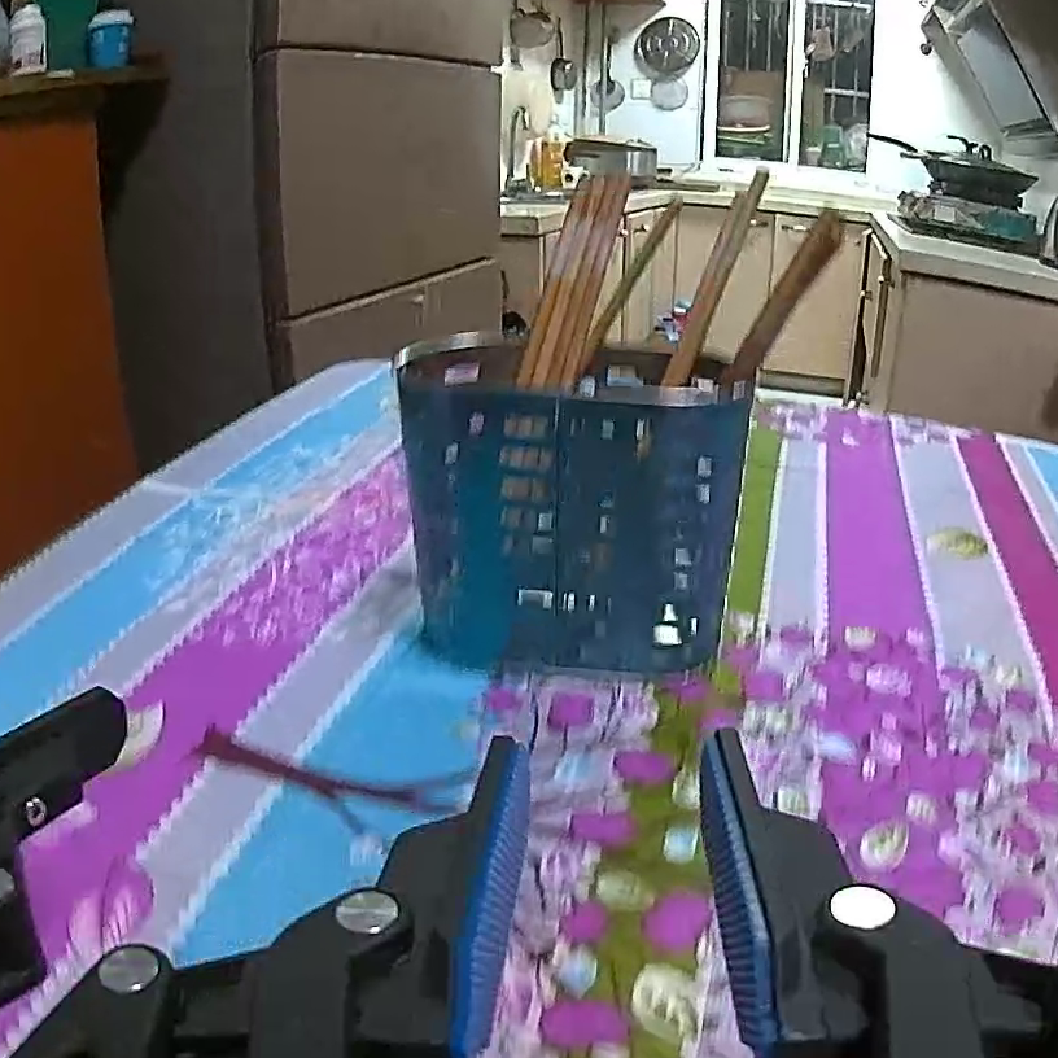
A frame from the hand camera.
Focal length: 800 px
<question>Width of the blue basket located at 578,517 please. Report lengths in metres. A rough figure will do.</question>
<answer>~0.14 m</answer>
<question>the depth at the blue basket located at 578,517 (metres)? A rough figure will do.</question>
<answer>~0.33 m</answer>
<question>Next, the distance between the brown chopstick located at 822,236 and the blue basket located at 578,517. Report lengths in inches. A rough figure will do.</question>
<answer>~6 in</answer>
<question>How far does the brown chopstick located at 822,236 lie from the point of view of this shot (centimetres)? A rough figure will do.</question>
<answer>~31 cm</answer>
